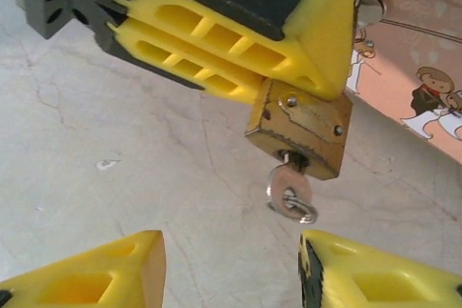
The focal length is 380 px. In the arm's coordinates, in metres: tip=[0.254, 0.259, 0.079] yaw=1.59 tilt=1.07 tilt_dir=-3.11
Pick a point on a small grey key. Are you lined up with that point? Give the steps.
Small grey key: at (288, 191)
Where the gripper would land if lowered vertically: (235, 295)
Offset right in the picture: about 0.015 m
Offset up in the picture: about 0.015 m
Picture right, in the arm's axes = (cos(yaw), sin(yaw)) = (cos(1.59), sin(1.59)) = (-0.019, 1.000)
Picture up, in the arm's axes = (-sin(yaw), cos(yaw)) = (-1.000, -0.019)
Move = offset right * picture right + offset up * picture up = 0.015 * (-0.019, 1.000) + 0.015 * (-1.000, -0.019) = (-0.015, 0.015) m
Target = tip + move = (0.254, 0.259) + (-0.015, 0.015) = (0.239, 0.274) m
Distance to move = sqrt((-0.015)^2 + 0.015^2) = 0.021 m
Lined up (within 0.02 m)? 0.021 >= 0.02, so no
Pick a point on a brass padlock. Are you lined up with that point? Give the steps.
Brass padlock: at (301, 131)
Where the gripper would land if lowered vertically: (235, 295)
Offset right in the picture: about 0.020 m
Offset up in the picture: about 0.028 m
Picture right, in the arm's axes = (cos(yaw), sin(yaw)) = (cos(1.59), sin(1.59)) = (-0.019, 1.000)
Picture up, in the arm's axes = (-sin(yaw), cos(yaw)) = (-1.000, -0.019)
Move = offset right * picture right + offset up * picture up = 0.020 * (-0.019, 1.000) + 0.028 * (-1.000, -0.019) = (-0.028, 0.019) m
Target = tip + move = (0.254, 0.259) + (-0.028, 0.019) = (0.226, 0.278) m
Distance to move = sqrt((-0.028)^2 + 0.019^2) = 0.034 m
Lined up (within 0.02 m)? 0.034 >= 0.02, so no
